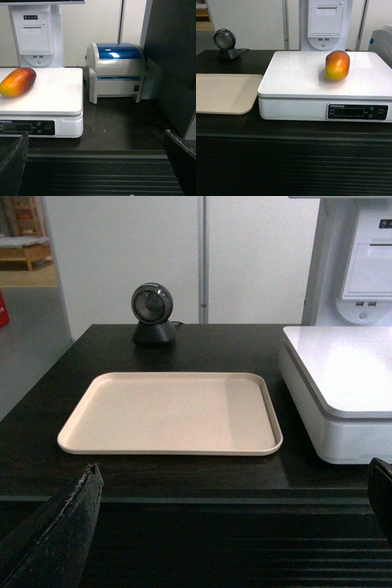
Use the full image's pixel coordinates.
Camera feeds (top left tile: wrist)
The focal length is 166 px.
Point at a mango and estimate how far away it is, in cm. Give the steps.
Position in the image: (17, 81)
Edges: (9, 74), (26, 91)
Span in pixels = sqrt((26 - 9)**2 + (91 - 74)**2) = 24 px
True span ~ 5.7 cm
Depth = focal length * true span / span in pixels = 166 * 5.7 / 24 = 39.4 cm
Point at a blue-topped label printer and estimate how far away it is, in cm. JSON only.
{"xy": [116, 71], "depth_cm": 49.1}
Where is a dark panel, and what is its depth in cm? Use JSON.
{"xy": [177, 61], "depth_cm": 31.4}
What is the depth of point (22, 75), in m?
0.401
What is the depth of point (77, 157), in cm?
38.5
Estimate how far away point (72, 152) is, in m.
0.377
